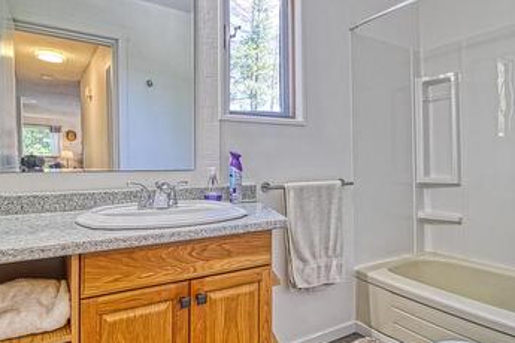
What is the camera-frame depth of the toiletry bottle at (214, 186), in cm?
156.6
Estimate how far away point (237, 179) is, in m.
1.583
